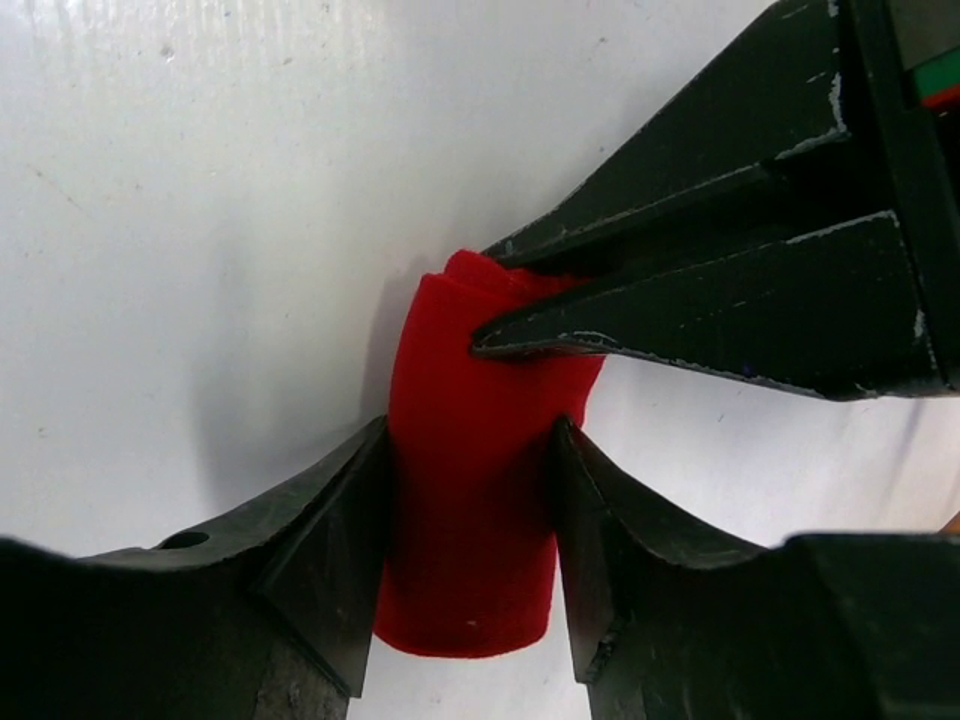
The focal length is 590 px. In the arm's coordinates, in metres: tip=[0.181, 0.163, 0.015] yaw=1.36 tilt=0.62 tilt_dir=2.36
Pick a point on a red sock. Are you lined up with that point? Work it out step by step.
Red sock: pixel (471, 558)
Where the gripper would land if lowered straight down: (471, 430)
Gap right in the picture ≈ -0.008 m
Gap up in the picture ≈ -0.019 m
Picture right, in the arm's axes = (cos(yaw), sin(yaw)) = (cos(1.36), sin(1.36)) = (0.209, 0.978)
Picture up, in the arm's axes = (-sin(yaw), cos(yaw)) = (-0.978, 0.209)
Move = gap right × picture right + gap up × picture up = -0.008 × (0.209, 0.978) + (-0.019) × (-0.978, 0.209) = (0.017, -0.012) m
New position = tip + move = (0.181, 0.163) + (0.017, -0.012) = (0.198, 0.151) m
Distance to move = √(0.017² + (-0.012)²) = 0.021 m
Lined up (within 0.02 m)? 0.021 ≥ 0.02, so no
